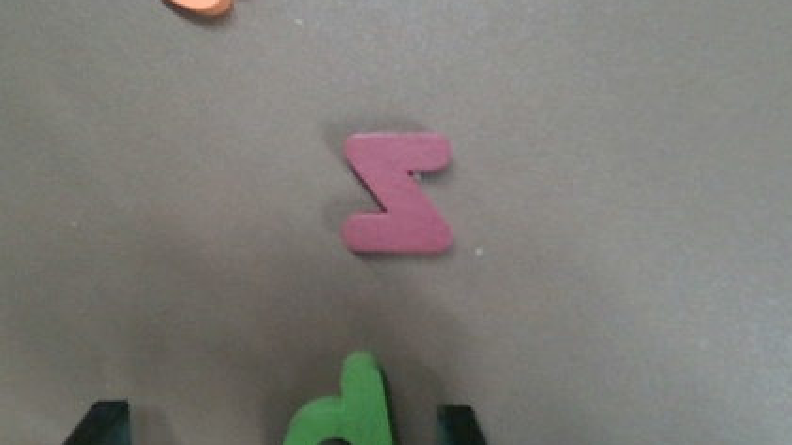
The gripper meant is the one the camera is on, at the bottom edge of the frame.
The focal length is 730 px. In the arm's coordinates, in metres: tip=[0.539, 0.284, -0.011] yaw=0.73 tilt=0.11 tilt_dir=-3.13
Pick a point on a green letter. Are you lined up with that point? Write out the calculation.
Green letter: pixel (340, 442)
Spot straight below the gripper: (288, 438)
Error right in the picture ≈ 0.011 m
Error up in the picture ≈ 0.001 m
Picture right, in the arm's axes = (cos(yaw), sin(yaw)) = (cos(0.73), sin(0.73)) = (0.745, 0.667)
Picture up, in the arm's axes = (-sin(yaw), cos(yaw)) = (-0.667, 0.745)
Move = error right * picture right + error up * picture up = 0.011 * (0.745, 0.667) + 0.001 * (-0.667, 0.745) = (0.008, 0.008) m
New position = tip + move = (0.539, 0.284) + (0.008, 0.008) = (0.547, 0.292) m
Distance to move = sqrt(0.008^2 + 0.008^2) = 0.011 m
Lined up (within 0.02 m)? 0.011 < 0.02, so yes
